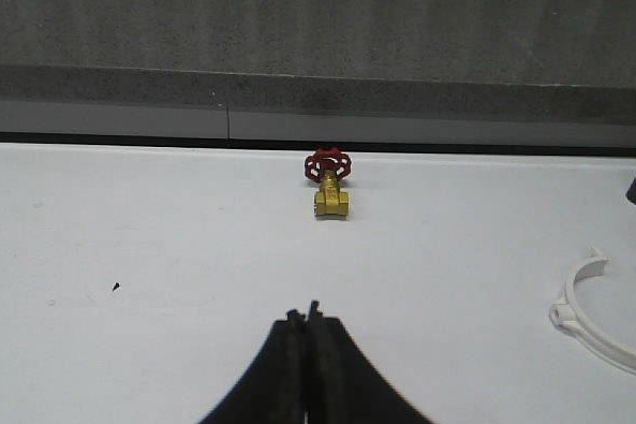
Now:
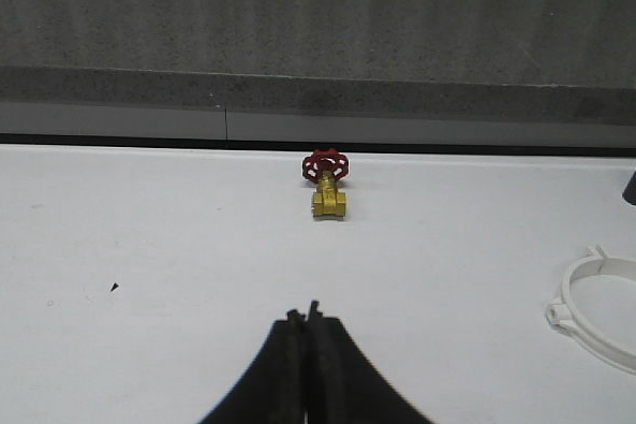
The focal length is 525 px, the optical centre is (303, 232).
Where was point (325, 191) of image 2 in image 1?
[327, 191]
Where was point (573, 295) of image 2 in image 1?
[577, 296]
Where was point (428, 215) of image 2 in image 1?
[430, 215]
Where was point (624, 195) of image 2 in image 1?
[627, 195]
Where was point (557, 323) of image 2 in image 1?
[560, 324]
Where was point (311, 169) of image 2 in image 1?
[313, 168]
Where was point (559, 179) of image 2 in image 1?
[562, 179]
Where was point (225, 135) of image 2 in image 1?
[227, 134]
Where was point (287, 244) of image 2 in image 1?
[289, 243]
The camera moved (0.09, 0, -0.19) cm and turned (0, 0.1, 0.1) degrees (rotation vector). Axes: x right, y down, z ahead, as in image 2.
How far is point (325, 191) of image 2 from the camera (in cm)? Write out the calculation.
In image 1: (327, 191)
Lens distortion: small
Without the rotation = (327, 191) rotated by (0, -0.1, -0.1) degrees = (326, 191)
Disparity in x = 326 - 325 = 1 px, too small to triangulate
Estimated depth ~ 54.8 cm
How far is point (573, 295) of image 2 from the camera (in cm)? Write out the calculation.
In image 1: (577, 296)
Lens distortion: small
Without the rotation = (577, 296) rotated by (0, -0.1, -0.1) degrees = (576, 295)
Disparity in x = 576 - 573 = 3 px, too small to triangulate
Estimated depth ~ 48.1 cm
